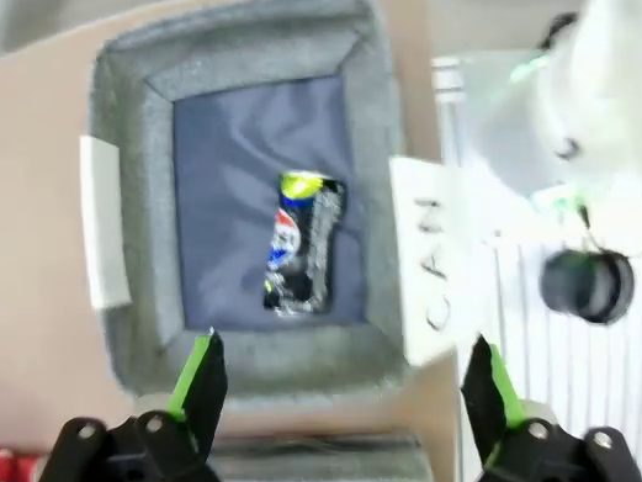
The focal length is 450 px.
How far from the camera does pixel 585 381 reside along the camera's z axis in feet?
1.584

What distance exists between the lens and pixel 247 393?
0.297 meters

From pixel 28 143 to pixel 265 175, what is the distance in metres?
0.284

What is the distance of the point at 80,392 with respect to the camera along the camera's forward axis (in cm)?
40.5

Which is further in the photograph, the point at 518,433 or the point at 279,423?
the point at 279,423

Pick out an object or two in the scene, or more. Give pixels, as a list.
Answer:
- dark can [304,242]
- basket [375,127]

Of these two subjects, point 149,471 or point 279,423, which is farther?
point 279,423

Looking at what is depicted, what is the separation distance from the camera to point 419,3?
1.213ft

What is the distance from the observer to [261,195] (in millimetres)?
379

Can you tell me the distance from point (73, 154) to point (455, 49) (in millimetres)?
1143

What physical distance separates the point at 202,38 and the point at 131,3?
4.523 feet

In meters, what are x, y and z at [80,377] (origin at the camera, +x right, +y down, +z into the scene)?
(-0.250, 0.142, 0.405)

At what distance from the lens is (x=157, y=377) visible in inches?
12.81

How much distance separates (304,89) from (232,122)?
70 millimetres

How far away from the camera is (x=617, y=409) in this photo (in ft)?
1.558

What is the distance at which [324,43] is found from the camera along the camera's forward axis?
1.129ft

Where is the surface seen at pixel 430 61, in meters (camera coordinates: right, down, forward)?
(0.098, -0.160, 0.370)

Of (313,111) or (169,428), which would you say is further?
(313,111)
